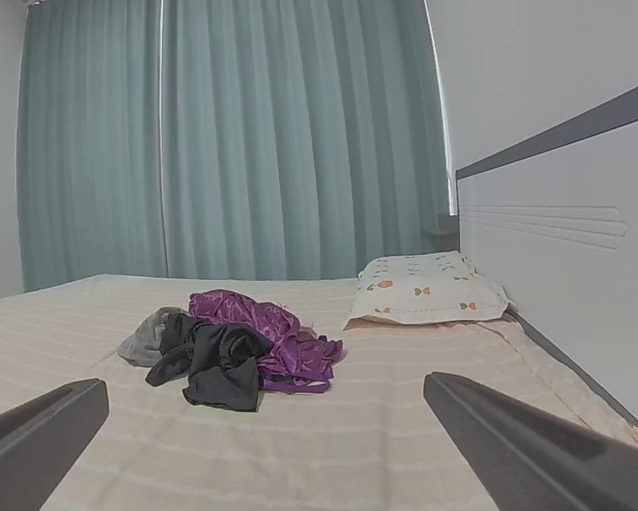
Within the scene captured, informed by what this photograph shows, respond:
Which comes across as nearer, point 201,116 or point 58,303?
point 58,303

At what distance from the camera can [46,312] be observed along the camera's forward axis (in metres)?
1.03

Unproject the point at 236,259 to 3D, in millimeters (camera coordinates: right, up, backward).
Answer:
(-489, -31, -2031)

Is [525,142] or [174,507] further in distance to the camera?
[525,142]

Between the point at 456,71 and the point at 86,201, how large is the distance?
248.5cm

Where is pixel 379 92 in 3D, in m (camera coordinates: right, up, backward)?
(0.353, 0.871, -1.777)

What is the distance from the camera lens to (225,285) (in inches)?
64.10

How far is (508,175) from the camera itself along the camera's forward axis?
0.89 meters

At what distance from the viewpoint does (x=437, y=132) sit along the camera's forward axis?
177.5 centimetres

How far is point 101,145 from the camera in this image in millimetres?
2091

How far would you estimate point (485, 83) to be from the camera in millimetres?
994

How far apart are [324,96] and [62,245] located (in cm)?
226.0

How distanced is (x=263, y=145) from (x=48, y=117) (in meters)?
1.95

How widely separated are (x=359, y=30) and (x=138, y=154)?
1.61 meters

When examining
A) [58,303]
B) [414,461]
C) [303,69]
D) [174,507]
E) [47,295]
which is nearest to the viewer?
[174,507]

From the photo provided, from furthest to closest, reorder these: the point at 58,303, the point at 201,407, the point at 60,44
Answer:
the point at 60,44, the point at 58,303, the point at 201,407

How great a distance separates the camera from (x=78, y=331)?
87.4 cm

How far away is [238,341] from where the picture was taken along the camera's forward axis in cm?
68.9

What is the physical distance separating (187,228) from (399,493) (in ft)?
6.46

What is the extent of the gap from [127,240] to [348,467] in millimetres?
2218

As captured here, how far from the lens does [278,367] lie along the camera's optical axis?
27.35 inches

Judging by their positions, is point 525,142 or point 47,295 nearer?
point 525,142

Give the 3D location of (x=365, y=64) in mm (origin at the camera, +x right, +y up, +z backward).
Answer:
(287, 1034, -1759)
